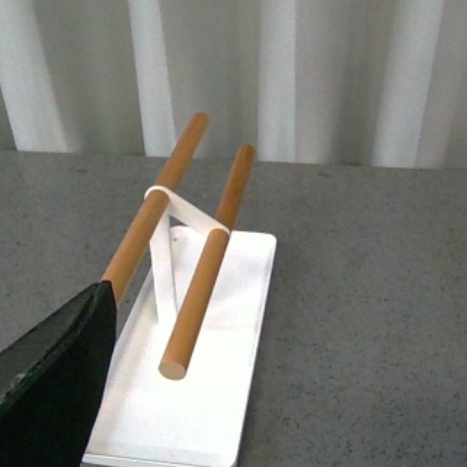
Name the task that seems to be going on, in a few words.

Handling a wooden rod

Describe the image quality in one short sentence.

The picture is evenly lit and fairly clear, with slight graininess.

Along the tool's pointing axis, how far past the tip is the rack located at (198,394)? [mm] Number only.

206

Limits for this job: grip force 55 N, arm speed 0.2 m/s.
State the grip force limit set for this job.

55 N

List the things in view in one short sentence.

There are two wooden rods, a white stand with a flat base, a grey speckled surface, a pale curtain and a dark gripper part.

